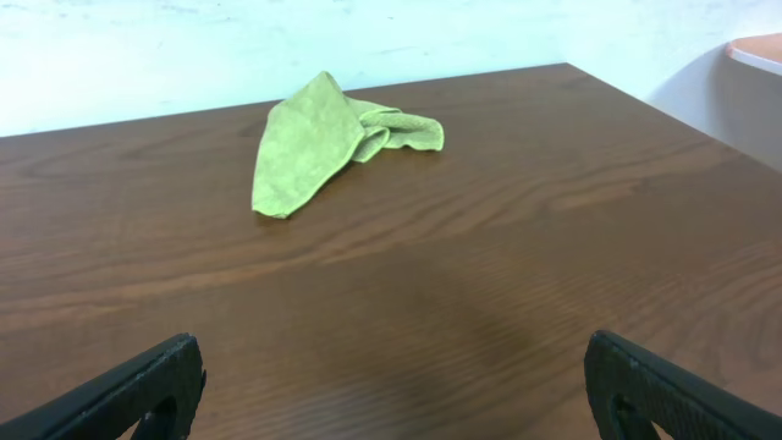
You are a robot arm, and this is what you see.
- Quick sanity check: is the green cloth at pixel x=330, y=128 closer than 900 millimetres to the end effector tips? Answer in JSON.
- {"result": true}
